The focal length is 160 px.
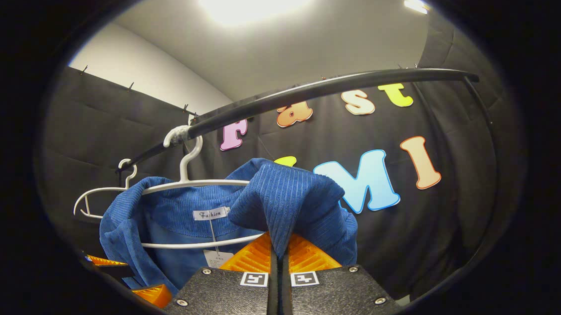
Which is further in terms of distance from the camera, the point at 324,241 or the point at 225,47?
the point at 225,47

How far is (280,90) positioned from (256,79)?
159.2 cm

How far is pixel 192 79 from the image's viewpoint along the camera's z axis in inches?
75.42

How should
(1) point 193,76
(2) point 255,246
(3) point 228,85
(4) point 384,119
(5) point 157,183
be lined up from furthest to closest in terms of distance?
1. (3) point 228,85
2. (1) point 193,76
3. (4) point 384,119
4. (5) point 157,183
5. (2) point 255,246

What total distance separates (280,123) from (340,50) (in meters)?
1.833

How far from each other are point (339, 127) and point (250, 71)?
2.037m

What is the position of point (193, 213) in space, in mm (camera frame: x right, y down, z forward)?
(-120, 89, 186)

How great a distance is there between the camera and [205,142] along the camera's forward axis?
41.31 inches

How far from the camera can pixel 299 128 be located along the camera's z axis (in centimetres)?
84.7

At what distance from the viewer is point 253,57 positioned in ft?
5.971

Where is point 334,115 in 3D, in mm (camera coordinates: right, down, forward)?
(293, -258, 801)

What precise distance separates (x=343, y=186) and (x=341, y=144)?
22.8 cm

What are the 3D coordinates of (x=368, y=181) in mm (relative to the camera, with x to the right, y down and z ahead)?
(369, 117, 596)

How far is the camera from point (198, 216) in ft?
0.613

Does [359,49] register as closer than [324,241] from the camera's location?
No

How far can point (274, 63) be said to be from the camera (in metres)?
1.973

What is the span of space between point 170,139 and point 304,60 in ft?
7.818

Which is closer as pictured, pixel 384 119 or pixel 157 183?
pixel 157 183

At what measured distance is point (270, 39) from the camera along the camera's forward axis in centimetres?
151.1

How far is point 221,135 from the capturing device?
3.394 feet

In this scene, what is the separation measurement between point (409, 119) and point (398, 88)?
0.269 m

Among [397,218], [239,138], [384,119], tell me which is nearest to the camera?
[397,218]

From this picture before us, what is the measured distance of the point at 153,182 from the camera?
0.524 ft
